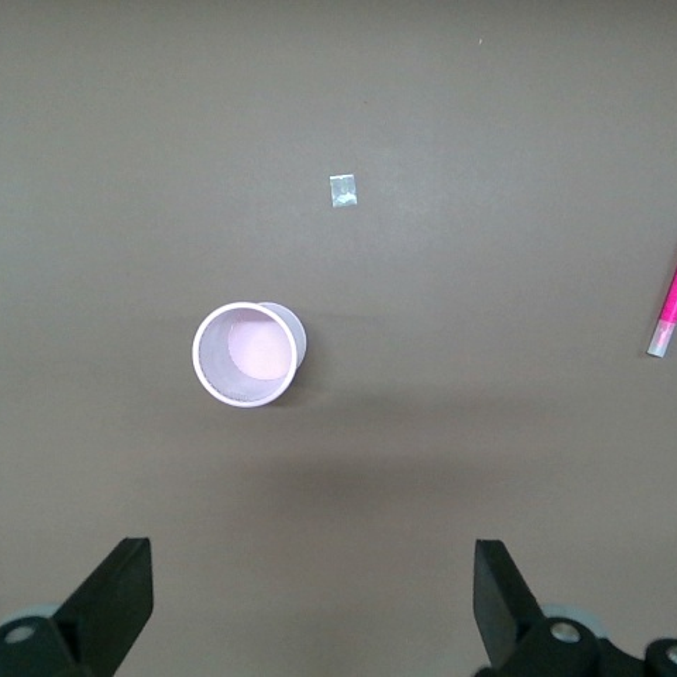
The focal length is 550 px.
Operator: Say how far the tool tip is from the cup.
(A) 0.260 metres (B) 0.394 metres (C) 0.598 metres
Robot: B
